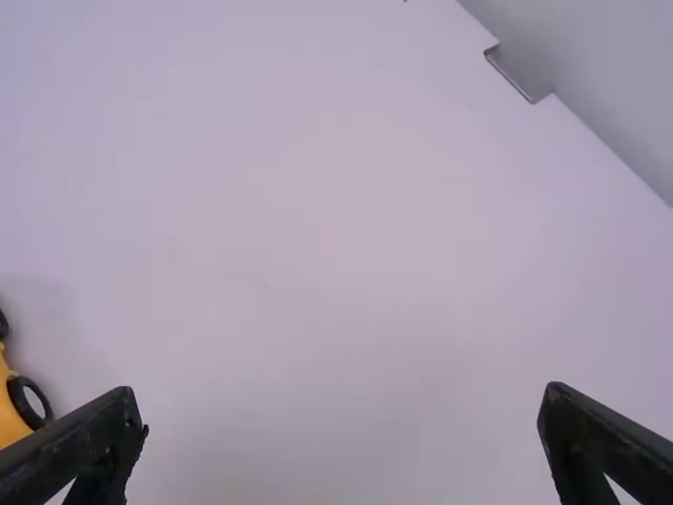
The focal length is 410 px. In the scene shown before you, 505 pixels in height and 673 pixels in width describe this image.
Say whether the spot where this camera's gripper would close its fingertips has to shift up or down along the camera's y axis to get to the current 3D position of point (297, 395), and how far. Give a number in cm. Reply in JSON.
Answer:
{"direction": "down", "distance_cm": 3.5}

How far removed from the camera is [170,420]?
19.4 cm

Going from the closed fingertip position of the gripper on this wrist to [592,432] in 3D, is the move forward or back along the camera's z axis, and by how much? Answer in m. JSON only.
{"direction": "back", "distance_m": 0.020}

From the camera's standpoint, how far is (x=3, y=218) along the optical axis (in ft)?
0.70

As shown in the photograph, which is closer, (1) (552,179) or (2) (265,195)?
(2) (265,195)

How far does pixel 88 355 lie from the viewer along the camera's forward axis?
197 mm

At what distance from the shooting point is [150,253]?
22.3 cm

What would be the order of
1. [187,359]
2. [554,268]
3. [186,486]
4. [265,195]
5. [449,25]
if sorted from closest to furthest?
1. [186,486]
2. [187,359]
3. [265,195]
4. [554,268]
5. [449,25]

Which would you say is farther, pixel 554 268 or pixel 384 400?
pixel 554 268

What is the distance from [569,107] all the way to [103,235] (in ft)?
1.29

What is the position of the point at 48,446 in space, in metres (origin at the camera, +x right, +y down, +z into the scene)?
(-0.048, 0.031, 0.067)

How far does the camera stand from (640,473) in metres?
0.06

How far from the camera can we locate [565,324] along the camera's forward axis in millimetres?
263

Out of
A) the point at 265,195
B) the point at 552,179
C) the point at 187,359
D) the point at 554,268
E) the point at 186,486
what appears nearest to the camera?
the point at 186,486

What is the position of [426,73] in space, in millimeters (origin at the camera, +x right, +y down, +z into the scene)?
(71, -148, 330)

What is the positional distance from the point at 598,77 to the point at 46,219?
1.371 feet

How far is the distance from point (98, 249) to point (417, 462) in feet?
0.66

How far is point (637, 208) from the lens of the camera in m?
0.32

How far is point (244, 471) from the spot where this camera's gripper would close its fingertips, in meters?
0.12

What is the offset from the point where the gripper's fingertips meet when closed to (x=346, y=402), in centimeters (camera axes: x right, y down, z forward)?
(0.4, 4.1, 12.0)

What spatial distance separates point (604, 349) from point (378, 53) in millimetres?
269

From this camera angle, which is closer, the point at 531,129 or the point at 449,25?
the point at 531,129

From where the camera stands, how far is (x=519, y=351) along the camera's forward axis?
0.25 metres

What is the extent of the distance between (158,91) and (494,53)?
0.28 metres

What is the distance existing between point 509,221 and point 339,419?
17.8cm

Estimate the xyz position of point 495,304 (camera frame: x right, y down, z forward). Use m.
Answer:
(0.099, 0.029, 0.258)

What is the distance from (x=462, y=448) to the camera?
21.8 centimetres
